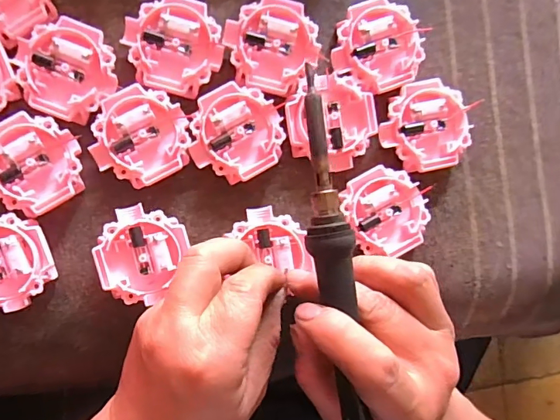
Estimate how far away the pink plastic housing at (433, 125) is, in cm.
27.3
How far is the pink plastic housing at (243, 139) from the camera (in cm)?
26.1
